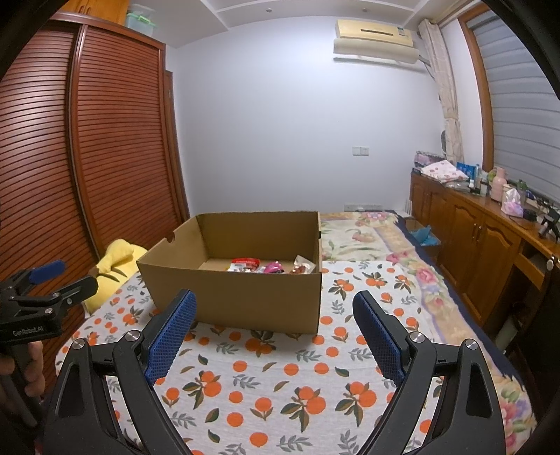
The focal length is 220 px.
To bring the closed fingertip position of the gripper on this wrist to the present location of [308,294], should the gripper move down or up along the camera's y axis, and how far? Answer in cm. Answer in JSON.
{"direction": "down", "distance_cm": 4.6}

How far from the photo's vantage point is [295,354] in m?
0.282

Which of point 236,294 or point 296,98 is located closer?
point 236,294

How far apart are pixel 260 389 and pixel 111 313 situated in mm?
369

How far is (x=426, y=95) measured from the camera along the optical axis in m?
1.513

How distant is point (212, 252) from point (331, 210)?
6.225 feet

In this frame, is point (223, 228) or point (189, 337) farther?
point (223, 228)

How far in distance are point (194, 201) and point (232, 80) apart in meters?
1.467

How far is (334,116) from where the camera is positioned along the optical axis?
1.839 meters

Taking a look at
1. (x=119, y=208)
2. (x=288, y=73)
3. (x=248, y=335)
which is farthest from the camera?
(x=288, y=73)

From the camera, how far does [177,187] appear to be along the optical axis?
1.385m

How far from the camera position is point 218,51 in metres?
1.659

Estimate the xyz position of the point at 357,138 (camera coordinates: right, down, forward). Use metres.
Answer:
(0.830, -0.938, 1.892)

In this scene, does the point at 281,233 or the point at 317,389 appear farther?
the point at 281,233

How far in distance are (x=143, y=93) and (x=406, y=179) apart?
244.4 cm

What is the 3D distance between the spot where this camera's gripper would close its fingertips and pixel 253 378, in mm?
206

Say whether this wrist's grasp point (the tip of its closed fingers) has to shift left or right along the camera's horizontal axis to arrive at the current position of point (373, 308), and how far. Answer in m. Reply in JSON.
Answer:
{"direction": "right", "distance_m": 0.044}

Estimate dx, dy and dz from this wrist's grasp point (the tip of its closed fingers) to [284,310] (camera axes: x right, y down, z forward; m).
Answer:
(0.014, 0.077, 0.169)

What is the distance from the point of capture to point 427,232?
1.561 m

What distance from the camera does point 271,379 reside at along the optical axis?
0.245m

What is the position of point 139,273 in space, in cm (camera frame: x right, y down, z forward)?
(-37.1, 11.4, 50.2)

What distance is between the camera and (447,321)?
537mm

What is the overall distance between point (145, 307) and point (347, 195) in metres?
2.133

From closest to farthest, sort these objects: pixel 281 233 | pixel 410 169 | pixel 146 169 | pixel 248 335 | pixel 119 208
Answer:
pixel 248 335
pixel 281 233
pixel 119 208
pixel 146 169
pixel 410 169

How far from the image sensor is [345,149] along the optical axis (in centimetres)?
196.6

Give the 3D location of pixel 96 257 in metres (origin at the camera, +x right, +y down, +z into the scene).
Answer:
(-0.810, 0.116, 0.731)

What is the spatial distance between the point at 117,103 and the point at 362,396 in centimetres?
136.0
